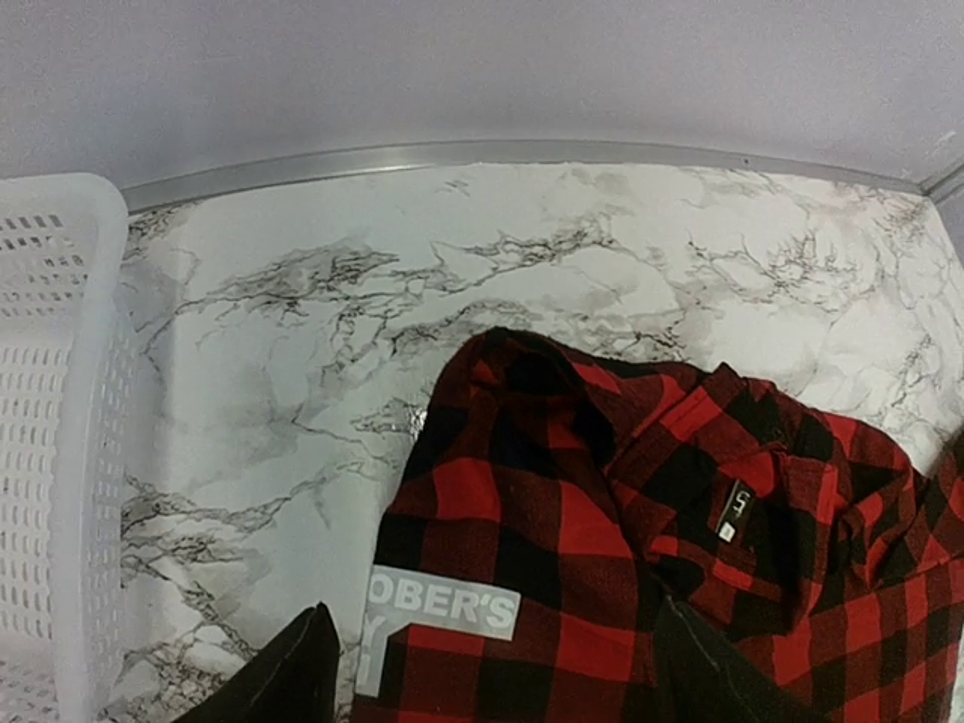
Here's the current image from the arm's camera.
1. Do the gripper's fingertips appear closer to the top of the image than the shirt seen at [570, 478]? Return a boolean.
False.
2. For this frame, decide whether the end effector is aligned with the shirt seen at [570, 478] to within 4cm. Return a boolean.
false
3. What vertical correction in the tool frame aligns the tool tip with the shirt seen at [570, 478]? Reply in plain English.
The gripper should go 6.0cm down.
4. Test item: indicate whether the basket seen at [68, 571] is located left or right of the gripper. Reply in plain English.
Going by the photo, left.
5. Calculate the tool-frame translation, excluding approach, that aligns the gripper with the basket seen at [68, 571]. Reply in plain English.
Shift 14.3cm left and 2.4cm down.
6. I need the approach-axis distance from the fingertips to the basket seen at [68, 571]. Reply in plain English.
Around 1.9cm forward.
